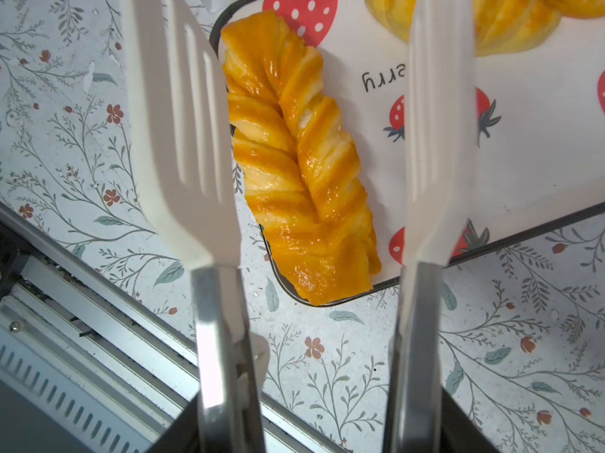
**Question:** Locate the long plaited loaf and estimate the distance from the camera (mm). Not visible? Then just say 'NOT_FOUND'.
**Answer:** <303, 171>, 211mm

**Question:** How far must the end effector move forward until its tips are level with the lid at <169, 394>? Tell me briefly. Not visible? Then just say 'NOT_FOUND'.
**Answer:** NOT_FOUND

